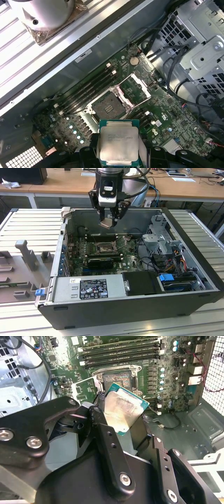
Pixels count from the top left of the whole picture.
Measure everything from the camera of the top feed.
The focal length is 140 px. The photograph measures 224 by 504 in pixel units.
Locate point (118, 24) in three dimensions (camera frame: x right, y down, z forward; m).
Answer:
(0.009, -0.079, 0.179)

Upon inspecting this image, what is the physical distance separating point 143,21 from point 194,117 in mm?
239

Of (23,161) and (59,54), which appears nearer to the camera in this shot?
(59,54)

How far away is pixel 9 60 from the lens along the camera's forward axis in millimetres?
352

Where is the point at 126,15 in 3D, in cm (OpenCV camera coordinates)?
(2.0, -9.1, 18.0)

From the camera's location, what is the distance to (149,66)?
32.5 centimetres

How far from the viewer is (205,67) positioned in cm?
24.0

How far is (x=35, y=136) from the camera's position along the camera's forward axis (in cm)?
29.4

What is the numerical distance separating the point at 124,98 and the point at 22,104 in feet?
0.637

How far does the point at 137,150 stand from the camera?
15.4 cm

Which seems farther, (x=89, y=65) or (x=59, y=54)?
(x=89, y=65)

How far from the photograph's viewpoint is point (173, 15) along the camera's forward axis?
0.840 ft

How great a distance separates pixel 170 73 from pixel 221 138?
0.192 m

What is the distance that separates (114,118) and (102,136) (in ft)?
0.530

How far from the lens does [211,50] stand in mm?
241

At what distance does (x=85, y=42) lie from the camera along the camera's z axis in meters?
0.178
